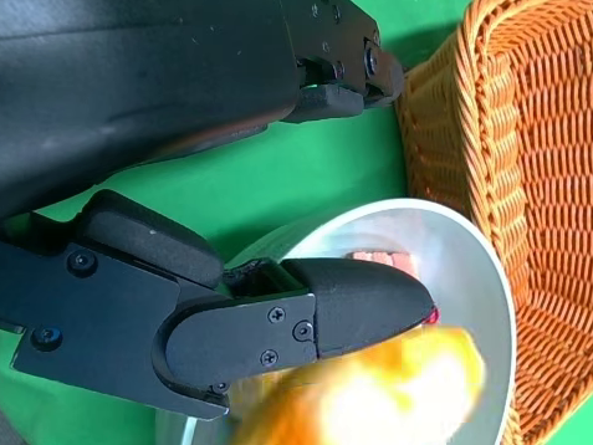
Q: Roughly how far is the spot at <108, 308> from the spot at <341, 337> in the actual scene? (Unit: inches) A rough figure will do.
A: 2 inches
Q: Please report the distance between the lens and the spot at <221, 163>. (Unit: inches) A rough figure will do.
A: 10 inches
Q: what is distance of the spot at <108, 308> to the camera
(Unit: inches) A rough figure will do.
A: 3 inches
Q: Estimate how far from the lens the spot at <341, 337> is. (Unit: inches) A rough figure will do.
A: 4 inches
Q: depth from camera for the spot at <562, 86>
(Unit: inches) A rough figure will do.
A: 14 inches
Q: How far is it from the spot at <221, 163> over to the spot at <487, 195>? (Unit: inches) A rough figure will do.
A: 5 inches
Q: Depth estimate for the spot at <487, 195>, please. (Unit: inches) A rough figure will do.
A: 10 inches
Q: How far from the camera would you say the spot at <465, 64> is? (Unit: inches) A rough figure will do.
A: 9 inches
